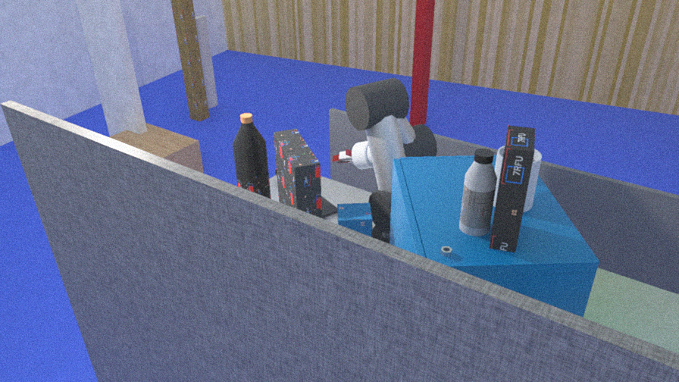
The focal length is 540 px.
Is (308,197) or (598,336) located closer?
(598,336)

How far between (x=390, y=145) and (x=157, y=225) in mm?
622

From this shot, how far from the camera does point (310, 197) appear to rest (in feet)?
3.953

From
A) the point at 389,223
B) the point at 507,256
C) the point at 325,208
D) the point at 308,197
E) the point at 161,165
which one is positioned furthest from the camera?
the point at 325,208

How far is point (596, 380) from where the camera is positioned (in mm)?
511

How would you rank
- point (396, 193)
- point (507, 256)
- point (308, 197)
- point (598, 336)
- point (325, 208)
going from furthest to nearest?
point (325, 208) > point (308, 197) > point (396, 193) > point (507, 256) > point (598, 336)

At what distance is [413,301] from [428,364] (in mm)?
90

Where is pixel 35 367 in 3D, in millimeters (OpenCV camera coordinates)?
(-1118, 648, 1992)

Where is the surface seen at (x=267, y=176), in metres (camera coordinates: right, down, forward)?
(-0.196, -0.040, 1.466)

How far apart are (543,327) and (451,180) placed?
569mm

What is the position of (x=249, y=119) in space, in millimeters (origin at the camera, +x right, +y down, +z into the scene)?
(-229, -183, 1385)

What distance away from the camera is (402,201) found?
1.013 meters

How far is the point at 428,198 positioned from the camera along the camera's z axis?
1012mm

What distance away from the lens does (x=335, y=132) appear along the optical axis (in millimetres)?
1961

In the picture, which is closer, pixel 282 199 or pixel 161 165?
pixel 161 165

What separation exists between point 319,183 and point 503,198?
0.474 m

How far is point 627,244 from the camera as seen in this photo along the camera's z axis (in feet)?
4.973

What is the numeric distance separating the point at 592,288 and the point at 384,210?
518 millimetres

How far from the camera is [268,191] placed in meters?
1.491

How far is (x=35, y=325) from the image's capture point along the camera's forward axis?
2.177 m

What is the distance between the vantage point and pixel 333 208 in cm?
156.6

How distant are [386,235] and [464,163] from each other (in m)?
0.333

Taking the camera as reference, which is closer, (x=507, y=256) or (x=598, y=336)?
(x=598, y=336)
